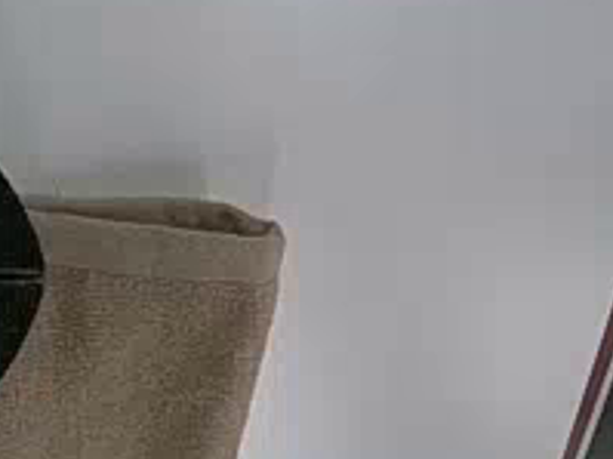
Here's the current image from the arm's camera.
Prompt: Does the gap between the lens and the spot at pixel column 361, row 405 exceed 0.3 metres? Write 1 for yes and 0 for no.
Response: 1

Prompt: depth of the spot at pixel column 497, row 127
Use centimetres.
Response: around 36.8 centimetres

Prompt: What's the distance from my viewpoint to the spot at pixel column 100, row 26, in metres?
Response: around 0.221 metres

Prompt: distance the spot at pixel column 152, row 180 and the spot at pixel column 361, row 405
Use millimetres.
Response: around 187 millimetres

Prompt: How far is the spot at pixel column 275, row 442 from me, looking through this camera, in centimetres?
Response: around 33.1 centimetres

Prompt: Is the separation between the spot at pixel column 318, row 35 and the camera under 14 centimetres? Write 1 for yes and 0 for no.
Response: 0

